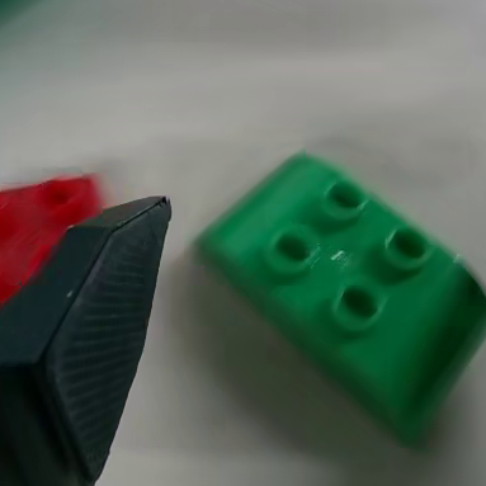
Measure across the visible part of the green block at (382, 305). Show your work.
Actual size ≈ 5.8 cm
Edge pixels: (254, 188), (458, 374)
Size in pixels = √((458 − 254)² + (374 − 188)²) = 276 px
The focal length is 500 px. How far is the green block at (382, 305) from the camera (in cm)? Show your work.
Distance = focal length × actual size / size in pixels = 500 × 5.8 / 276 = 10.5 cm
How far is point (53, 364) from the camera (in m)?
0.056
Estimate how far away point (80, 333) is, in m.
0.062
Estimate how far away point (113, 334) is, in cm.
7.1
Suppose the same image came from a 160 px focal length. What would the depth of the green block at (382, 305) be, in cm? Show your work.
Distance = focal length × actual size / size in pixels = 160 × 5.8 / 276 = 3.4 cm
